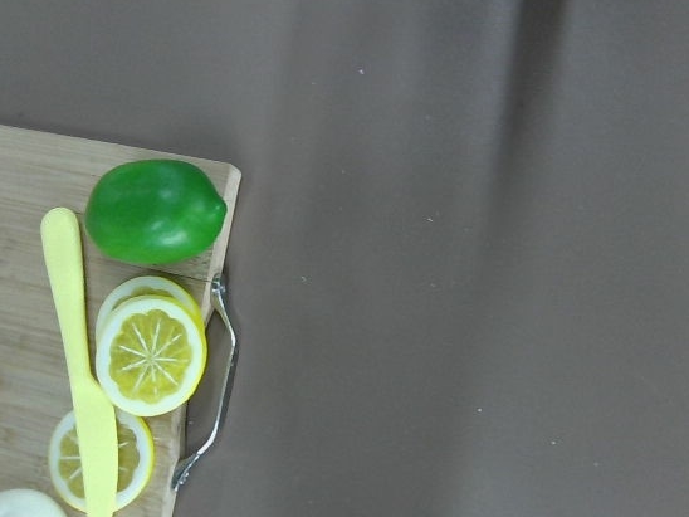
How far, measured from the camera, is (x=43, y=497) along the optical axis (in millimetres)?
307

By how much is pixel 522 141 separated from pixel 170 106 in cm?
19.8

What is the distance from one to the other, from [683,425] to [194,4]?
1.137 ft

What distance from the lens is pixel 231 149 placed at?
32.9cm

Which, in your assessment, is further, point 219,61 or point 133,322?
point 219,61

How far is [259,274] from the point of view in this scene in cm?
32.1

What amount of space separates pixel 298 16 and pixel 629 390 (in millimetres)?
266

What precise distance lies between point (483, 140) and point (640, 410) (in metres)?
0.157

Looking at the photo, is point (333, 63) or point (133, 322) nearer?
point (133, 322)

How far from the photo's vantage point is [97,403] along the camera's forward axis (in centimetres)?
30.4

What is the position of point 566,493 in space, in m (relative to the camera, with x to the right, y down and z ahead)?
(0.110, 0.116, 0.287)

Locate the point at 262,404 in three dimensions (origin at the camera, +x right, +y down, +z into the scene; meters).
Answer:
(-0.044, 0.079, 0.314)

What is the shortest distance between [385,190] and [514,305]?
0.297 feet

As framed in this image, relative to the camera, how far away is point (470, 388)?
0.298 metres

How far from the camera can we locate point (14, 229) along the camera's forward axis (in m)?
0.335

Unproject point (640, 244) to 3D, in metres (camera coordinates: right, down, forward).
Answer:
(0.149, -0.007, 0.291)

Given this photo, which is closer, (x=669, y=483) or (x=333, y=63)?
(x=669, y=483)

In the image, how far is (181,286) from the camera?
311 mm

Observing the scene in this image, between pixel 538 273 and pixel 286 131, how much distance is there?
0.156 metres

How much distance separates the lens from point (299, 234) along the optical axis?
0.319m

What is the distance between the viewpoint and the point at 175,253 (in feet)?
0.918
